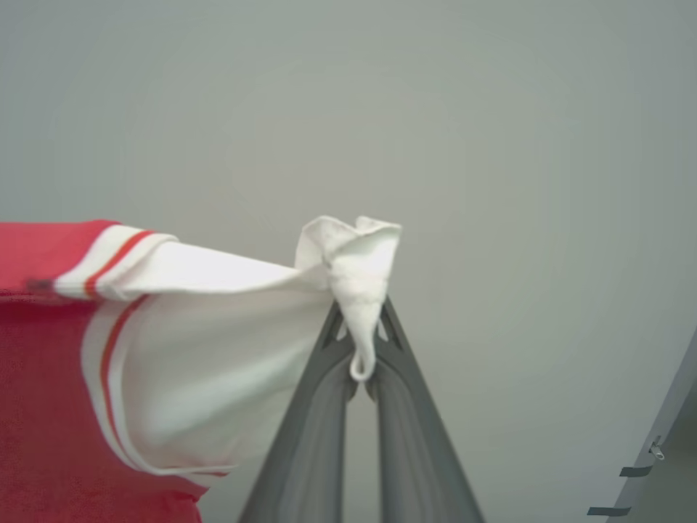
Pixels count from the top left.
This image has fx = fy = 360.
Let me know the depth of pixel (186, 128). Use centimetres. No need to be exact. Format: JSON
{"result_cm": 36}
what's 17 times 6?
17 times 6 is 102.
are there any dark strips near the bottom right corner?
Yes, there are two short dark strips there.
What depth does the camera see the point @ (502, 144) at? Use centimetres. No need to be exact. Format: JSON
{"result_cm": 36}
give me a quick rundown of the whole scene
A dark grey gripper is pinching a piece of red and white fabric with red stripes, which extends off to the left. Behind it is a plain, pale grey surface. Near the lower right there's an edge with a couple of short dark strips and a small light-coloured object.
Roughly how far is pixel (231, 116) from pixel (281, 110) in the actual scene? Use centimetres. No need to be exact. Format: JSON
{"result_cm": 5}
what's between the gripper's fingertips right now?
A white part of the cloth
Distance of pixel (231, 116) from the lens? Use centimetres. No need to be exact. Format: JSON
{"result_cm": 36}
